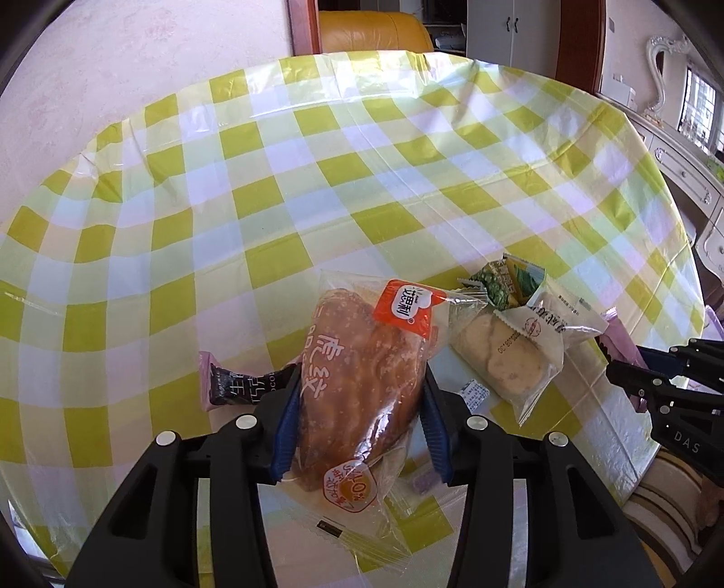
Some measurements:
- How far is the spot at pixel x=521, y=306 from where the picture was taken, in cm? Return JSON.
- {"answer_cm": 17.7}
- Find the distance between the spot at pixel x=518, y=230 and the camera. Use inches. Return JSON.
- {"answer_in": 10.2}
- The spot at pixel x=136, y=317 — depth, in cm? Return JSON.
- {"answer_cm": 20.6}
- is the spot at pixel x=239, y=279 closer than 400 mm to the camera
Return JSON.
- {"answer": true}
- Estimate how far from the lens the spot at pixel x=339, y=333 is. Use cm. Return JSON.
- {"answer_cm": 10.9}
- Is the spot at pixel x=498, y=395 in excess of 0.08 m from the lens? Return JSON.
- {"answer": true}
